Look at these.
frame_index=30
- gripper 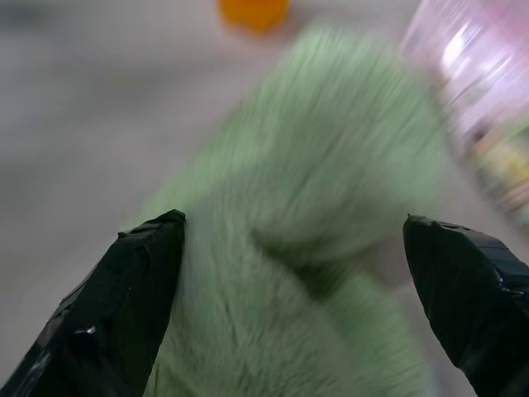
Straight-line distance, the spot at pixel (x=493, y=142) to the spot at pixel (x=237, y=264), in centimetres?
Roughly 17 cm in a straight line.
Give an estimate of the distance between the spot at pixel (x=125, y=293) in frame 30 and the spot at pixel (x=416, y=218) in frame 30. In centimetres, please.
It comes to 8 cm.
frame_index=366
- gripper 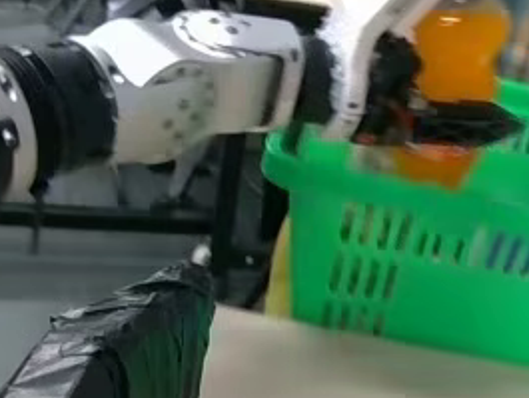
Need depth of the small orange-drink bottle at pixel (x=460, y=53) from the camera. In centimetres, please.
Approximately 44 cm.
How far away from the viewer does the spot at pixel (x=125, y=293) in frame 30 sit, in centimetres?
Maybe 6 cm.
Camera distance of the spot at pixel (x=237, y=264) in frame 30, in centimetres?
Close to 9 cm.
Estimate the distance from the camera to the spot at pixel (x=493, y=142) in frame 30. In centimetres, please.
I'd say 18 cm.
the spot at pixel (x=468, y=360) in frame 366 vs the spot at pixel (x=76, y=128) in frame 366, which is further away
The spot at pixel (x=468, y=360) in frame 366 is the farther one.
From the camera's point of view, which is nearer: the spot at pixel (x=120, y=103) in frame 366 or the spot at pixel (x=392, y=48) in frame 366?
The spot at pixel (x=120, y=103) in frame 366 is nearer.
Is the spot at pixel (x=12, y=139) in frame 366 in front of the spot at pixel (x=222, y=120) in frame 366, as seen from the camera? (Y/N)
Y
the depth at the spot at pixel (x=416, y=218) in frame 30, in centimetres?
10 cm, roughly.
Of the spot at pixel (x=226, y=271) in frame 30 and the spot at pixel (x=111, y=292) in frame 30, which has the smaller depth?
Pretty sure it's the spot at pixel (x=111, y=292) in frame 30.
